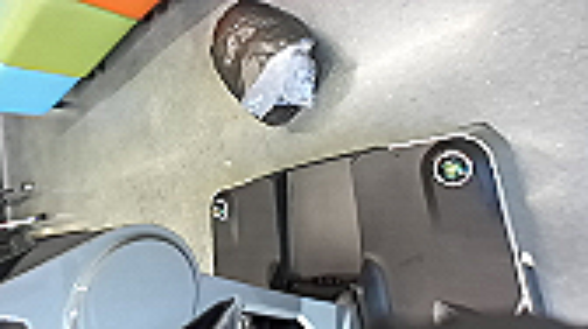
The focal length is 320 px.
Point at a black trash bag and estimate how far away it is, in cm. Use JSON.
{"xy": [264, 43], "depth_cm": 79.1}
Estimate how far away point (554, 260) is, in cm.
62.8
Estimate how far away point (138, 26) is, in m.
1.498
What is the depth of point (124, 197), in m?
1.620
